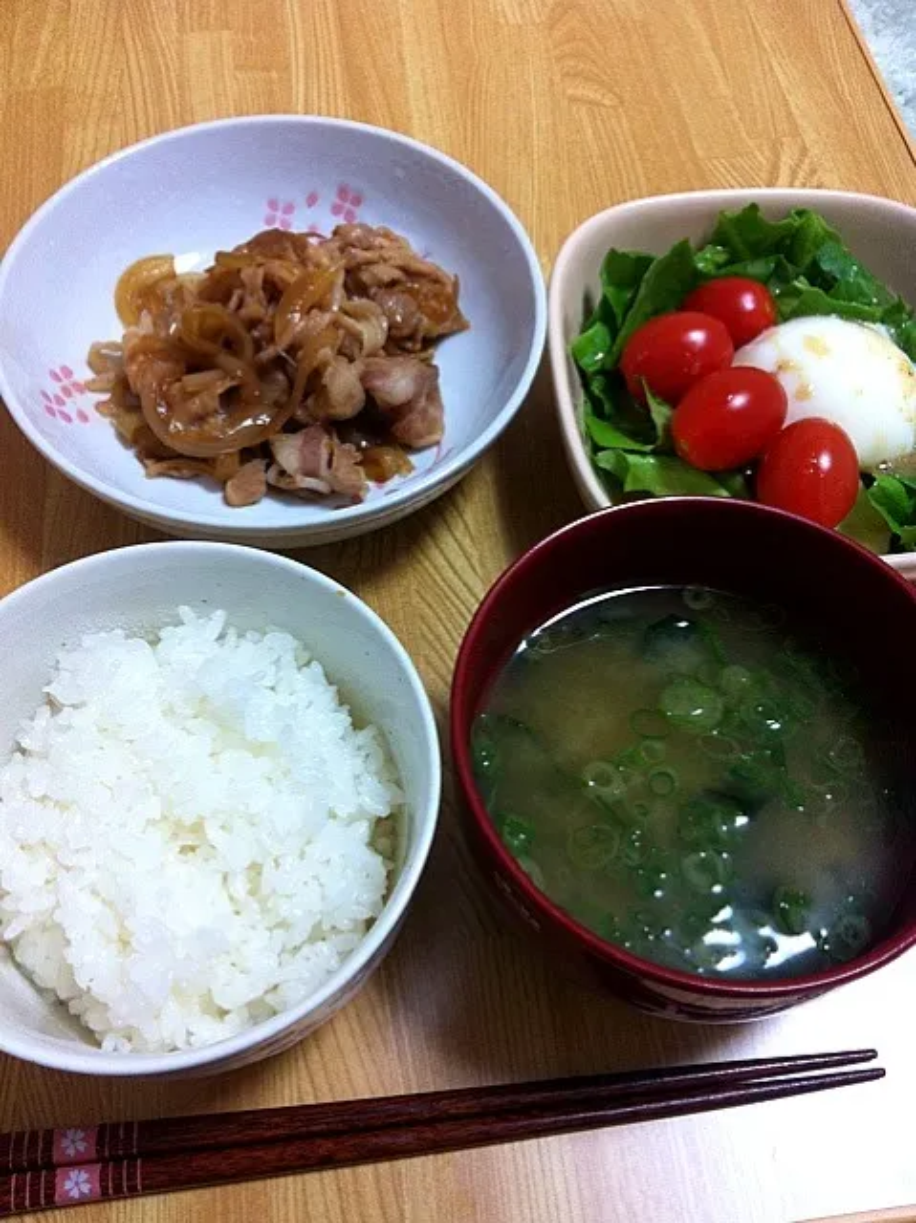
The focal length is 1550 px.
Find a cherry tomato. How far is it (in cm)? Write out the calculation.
Position in the image: (729, 417)
Endpoints: (677, 451), (779, 383)
Span in the image = √((779 - 677)² + (451 - 383)²) = 123 px
Actual span ≈ 3.3 cm
Depth = focal length · actual span / span in the image = 1550 · 3.3 / 123 = 41.6 cm
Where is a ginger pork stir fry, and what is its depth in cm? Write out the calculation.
Position in the image: (280, 362)
Endpoints: (92, 388), (467, 323)
Span in the image = √((467 - 92)² + (388 - 323)²) = 381 px
Actual span ≈ 10.6 cm
Depth = focal length · actual span / span in the image = 1550 · 10.6 / 381 = 43.1 cm
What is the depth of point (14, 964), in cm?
34.5
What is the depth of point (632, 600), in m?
0.373
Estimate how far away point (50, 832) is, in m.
0.352
